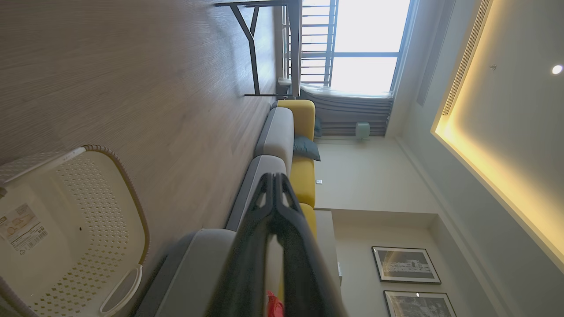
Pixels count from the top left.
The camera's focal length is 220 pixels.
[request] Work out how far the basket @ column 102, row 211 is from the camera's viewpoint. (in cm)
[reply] Roughly 46.0 cm.
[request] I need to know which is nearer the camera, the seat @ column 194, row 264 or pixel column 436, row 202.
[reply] The seat @ column 194, row 264.
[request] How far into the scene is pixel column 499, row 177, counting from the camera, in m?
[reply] Roughly 2.010 m.
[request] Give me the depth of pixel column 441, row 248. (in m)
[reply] Roughly 2.299 m.
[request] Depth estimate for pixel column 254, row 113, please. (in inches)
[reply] Roughly 83.0 in.
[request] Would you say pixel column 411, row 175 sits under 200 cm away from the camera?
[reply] Nope.
